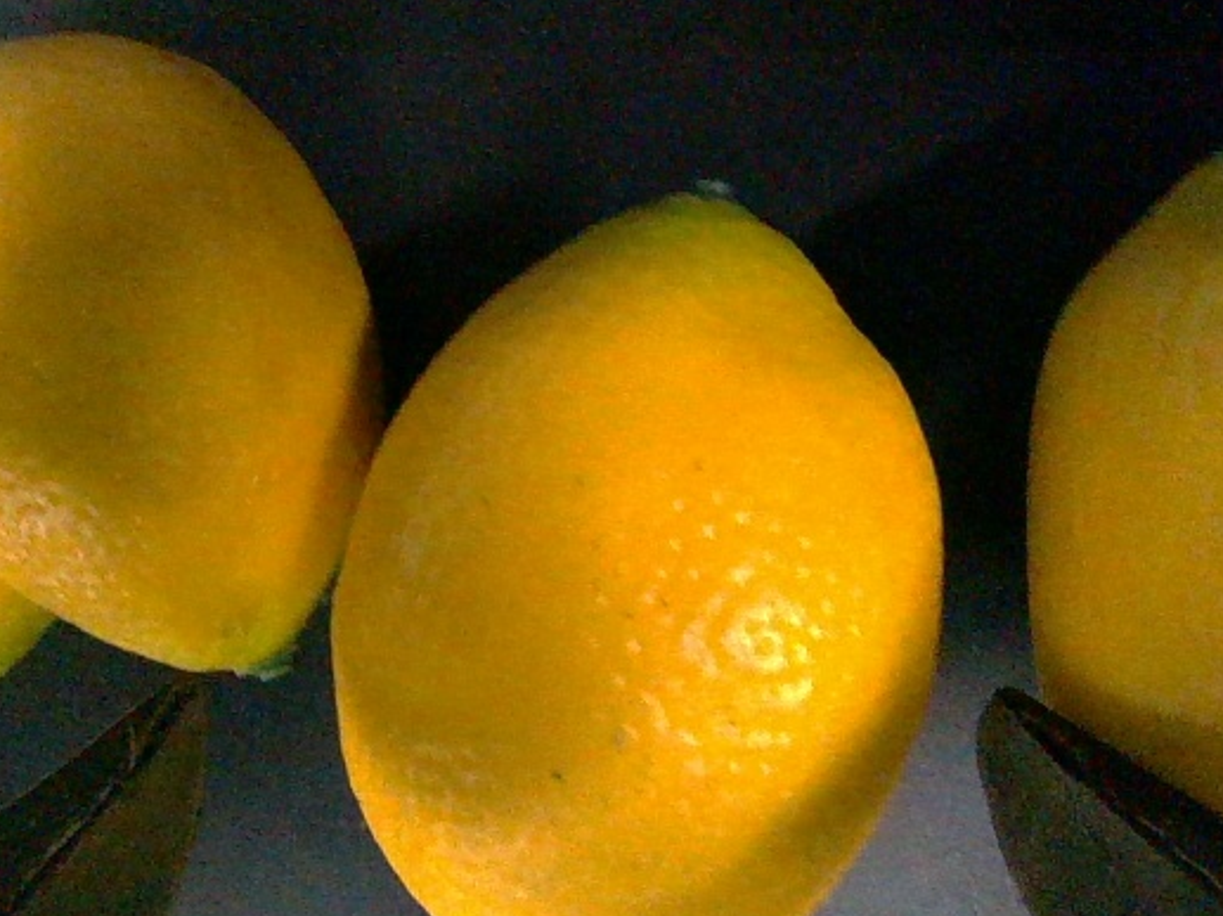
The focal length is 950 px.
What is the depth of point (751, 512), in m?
0.080
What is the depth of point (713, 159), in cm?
12.6
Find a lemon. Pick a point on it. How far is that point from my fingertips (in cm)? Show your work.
Where the fingertips would meet: pixel (588, 718), depth ≈ 10.0 cm
Lemon: pixel (637, 590), depth ≈ 8.0 cm
Ahead = object depth − fingertip depth = 8.0 − 10.0 = -2.0 cm
Right of the fingertips ≈ 0.3 cm
Down from the fingertips ≈ -1.5 cm
Total distance = √(ahead² + right² + down²) = √((-2.0)² + 0.3² + (-1.5)²) = 2.5 cm
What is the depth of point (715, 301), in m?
0.084
